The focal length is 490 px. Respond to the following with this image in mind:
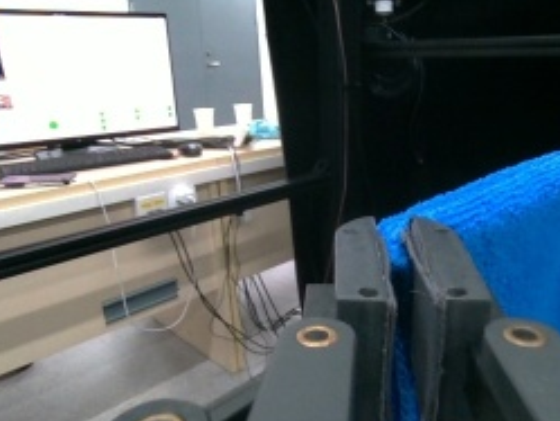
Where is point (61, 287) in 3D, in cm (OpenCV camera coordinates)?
(-52.4, 18.8, 125.2)

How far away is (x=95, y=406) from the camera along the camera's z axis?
1.556 metres

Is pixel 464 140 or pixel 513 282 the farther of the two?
pixel 464 140

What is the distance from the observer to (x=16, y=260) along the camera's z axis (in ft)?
2.833

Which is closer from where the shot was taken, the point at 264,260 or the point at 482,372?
the point at 482,372

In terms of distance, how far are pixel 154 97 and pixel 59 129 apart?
0.286m

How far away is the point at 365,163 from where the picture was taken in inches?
51.13

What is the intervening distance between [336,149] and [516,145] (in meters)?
0.439

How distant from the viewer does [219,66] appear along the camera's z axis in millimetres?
4187

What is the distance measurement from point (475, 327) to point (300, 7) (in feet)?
3.944

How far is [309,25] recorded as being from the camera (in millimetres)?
1195

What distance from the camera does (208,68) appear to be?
413.9 cm

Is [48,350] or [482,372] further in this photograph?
[48,350]

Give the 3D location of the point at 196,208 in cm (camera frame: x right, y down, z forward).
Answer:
(-17.0, -0.4, 105.8)

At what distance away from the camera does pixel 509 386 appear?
59 millimetres

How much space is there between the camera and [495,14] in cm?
102.1

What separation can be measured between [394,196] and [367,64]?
362 millimetres
